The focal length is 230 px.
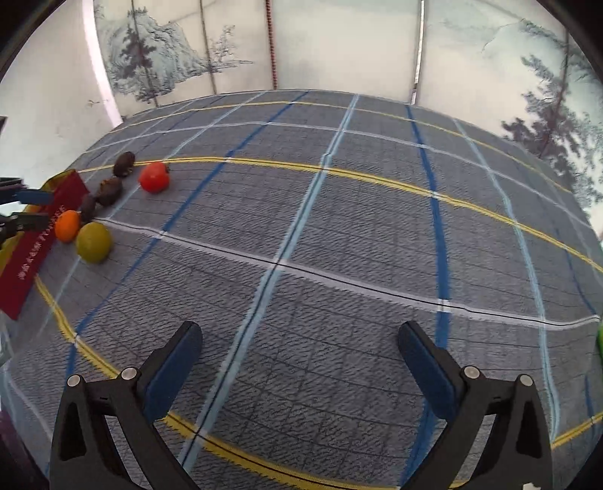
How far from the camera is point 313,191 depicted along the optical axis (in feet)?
0.60

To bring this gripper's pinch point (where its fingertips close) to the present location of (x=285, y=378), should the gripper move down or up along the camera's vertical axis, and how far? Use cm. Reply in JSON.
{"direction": "down", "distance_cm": 2.2}

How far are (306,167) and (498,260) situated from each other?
189 mm

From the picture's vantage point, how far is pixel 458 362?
97mm

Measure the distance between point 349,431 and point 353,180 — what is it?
185 mm

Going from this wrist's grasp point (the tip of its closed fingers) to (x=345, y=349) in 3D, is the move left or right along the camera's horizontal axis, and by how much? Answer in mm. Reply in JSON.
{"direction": "right", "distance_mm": 22}

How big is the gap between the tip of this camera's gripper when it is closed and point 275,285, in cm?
2.6

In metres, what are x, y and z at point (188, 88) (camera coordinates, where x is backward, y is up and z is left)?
(-0.916, 0.943, 0.618)

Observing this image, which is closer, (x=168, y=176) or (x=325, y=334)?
(x=325, y=334)

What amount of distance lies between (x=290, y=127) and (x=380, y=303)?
0.823 ft

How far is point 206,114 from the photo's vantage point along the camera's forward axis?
0.35m

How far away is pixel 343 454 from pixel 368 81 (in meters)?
0.87

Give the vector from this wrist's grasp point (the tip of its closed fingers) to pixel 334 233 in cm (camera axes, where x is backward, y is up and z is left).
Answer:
(-2.7, 5.3, -2.2)

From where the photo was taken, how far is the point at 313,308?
0.12 m

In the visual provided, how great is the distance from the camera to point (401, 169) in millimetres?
204

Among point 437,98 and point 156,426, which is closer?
point 156,426

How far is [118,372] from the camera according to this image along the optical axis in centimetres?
9.8

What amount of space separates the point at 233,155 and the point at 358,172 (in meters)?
0.14

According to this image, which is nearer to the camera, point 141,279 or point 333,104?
point 141,279

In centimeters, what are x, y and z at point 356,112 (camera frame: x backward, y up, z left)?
(-30.9, 23.2, -8.9)

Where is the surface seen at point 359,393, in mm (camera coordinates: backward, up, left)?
(-96, -65, -29)

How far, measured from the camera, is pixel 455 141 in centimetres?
26.0

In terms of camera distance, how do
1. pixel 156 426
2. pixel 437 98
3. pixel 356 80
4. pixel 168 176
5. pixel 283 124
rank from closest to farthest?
pixel 156 426
pixel 168 176
pixel 283 124
pixel 437 98
pixel 356 80

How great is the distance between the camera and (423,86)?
1.679 ft

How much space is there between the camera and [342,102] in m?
0.34

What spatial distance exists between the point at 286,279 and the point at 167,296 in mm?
79

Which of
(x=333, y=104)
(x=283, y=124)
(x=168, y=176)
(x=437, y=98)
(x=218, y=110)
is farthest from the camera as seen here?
(x=437, y=98)
